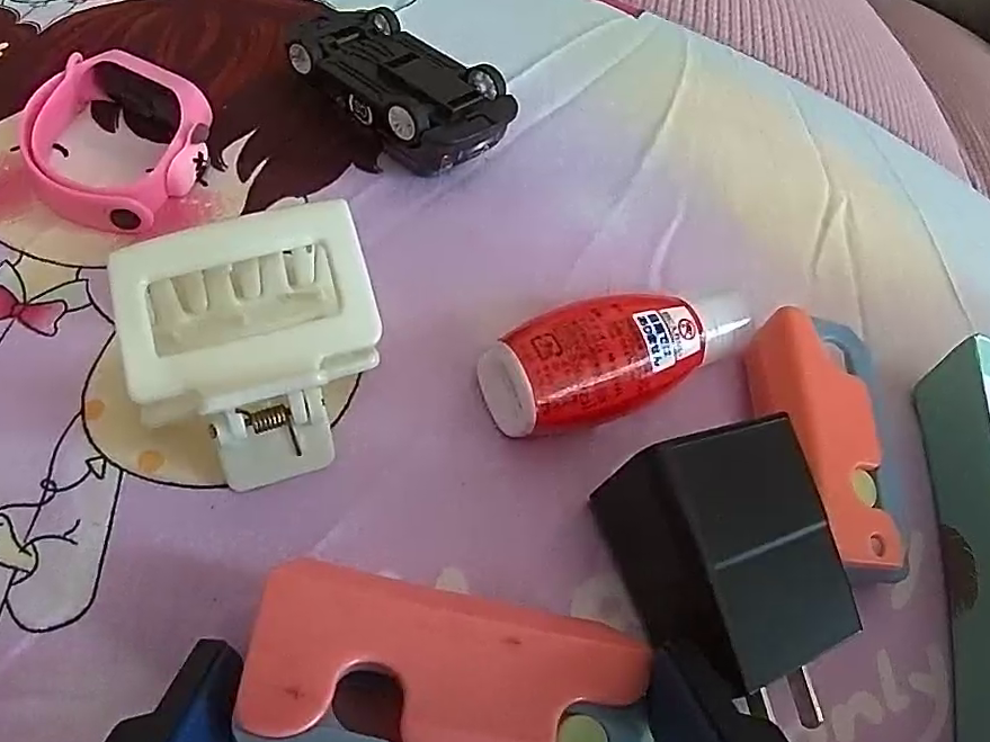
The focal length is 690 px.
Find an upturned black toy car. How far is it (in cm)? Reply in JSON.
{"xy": [403, 88], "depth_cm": 16.1}
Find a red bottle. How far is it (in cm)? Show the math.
Position in the image: (588, 364)
Opposite edges: (598, 298), (631, 410)
Size in the image = √((631 - 598)² + (410 - 298)²) = 117 px
Actual size ≈ 2.6 cm
Depth = focal length × actual size / size in the image = 690 × 2.6 / 117 = 15.3 cm
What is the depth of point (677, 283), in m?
0.176
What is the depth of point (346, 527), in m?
0.134
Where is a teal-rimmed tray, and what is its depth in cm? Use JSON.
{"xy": [963, 510], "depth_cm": 14.8}
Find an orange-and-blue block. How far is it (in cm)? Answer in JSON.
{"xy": [813, 420], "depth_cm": 14.5}
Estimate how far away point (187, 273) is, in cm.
12.2
